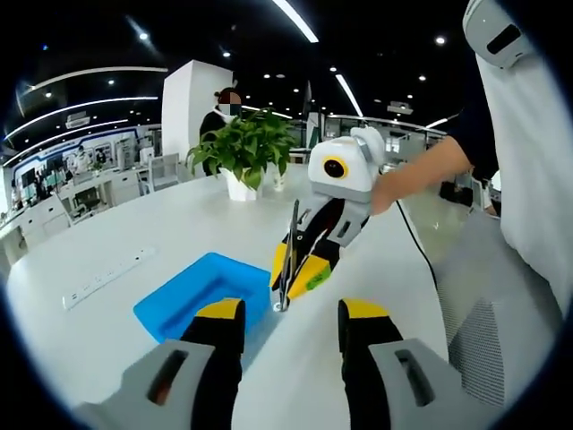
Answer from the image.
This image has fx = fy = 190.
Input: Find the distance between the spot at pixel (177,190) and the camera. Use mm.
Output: 874 mm
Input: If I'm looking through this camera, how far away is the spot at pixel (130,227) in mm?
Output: 449 mm
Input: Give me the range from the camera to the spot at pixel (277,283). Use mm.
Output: 170 mm
